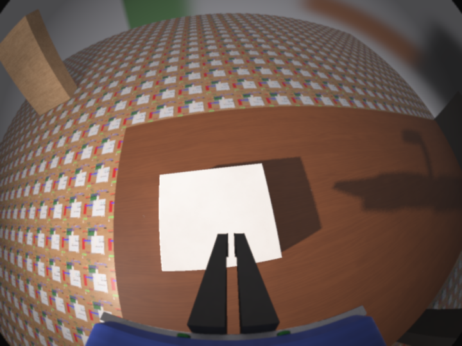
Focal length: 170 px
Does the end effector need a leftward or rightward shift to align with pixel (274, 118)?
right

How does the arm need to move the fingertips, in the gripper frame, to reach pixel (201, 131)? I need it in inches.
left 1.7, up 2.2, forward 7.2

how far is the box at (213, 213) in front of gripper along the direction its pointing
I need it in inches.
2.1

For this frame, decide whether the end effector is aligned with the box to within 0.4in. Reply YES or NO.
NO

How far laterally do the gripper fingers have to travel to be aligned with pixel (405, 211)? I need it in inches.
right 13.5

